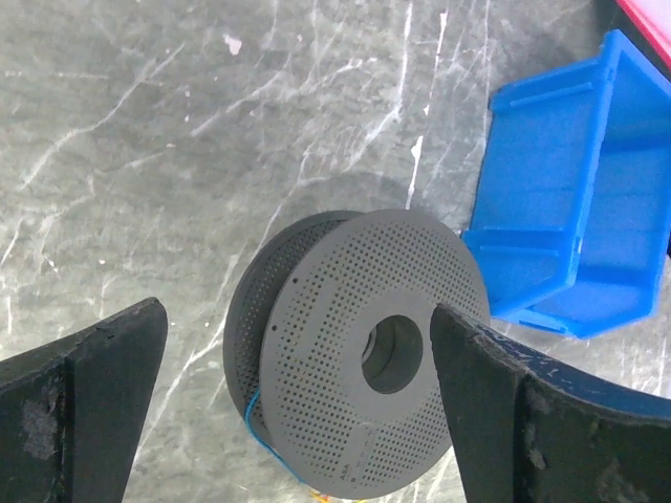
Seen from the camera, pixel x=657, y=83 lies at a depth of 39 centimeters.
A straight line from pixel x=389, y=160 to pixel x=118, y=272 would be 23 centimeters long.
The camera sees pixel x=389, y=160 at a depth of 38 centimeters.
